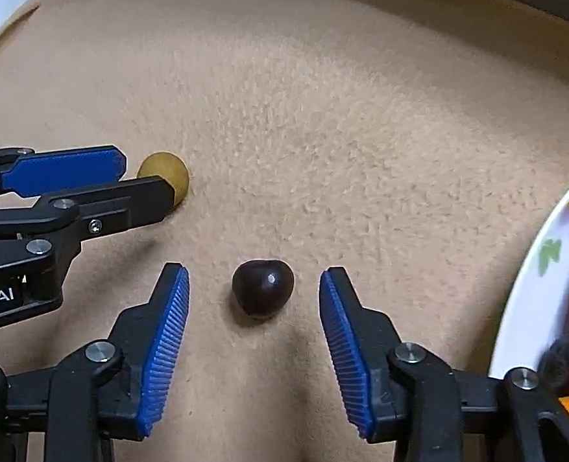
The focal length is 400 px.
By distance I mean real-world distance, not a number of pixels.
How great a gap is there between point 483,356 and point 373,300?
0.165 ft

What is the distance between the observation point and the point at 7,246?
0.087 meters

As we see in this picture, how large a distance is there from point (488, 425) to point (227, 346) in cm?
10.7

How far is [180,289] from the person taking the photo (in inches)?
4.40

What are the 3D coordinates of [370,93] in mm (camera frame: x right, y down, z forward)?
(42, -65, 181)

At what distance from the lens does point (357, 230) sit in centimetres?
16.2

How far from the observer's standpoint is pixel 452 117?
16.9cm

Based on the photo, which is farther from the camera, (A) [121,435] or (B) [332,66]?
(B) [332,66]

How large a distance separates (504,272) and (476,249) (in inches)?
0.62

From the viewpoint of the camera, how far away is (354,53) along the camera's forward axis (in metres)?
0.190

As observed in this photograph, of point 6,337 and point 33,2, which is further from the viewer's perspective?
point 33,2

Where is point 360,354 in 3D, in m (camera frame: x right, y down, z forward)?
(0.018, 0.029, 0.088)

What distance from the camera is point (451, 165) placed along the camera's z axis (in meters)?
0.162

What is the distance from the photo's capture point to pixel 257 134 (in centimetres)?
18.6

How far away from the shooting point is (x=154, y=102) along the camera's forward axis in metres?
0.206

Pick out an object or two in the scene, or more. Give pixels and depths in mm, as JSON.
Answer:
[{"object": "dark cherry", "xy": [262, 286], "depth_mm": 145}, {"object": "plate", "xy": [565, 221], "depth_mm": 118}]

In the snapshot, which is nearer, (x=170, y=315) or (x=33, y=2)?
(x=170, y=315)

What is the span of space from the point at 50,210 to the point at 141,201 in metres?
0.041
